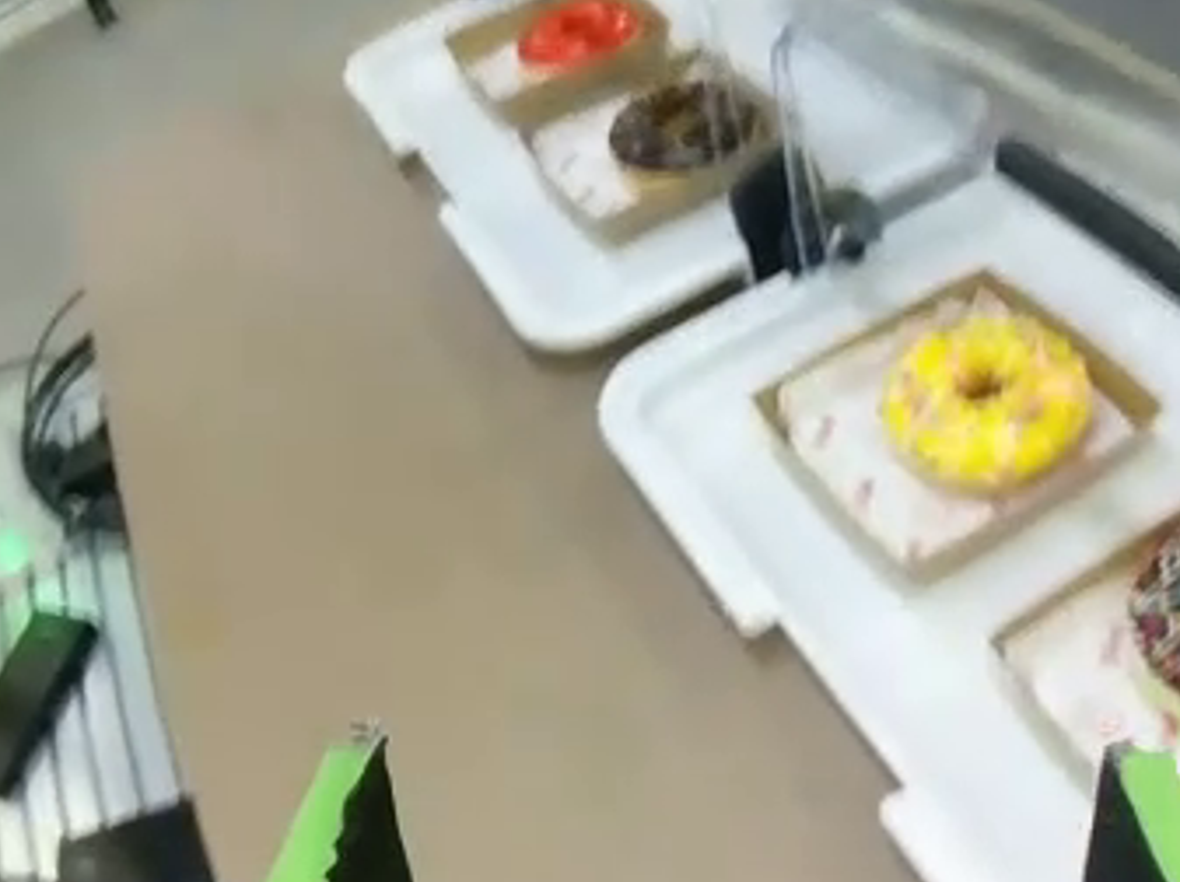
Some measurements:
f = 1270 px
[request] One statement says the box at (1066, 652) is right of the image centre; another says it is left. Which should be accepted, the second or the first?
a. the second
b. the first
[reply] b. the first
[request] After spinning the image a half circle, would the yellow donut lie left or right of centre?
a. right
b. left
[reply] b. left
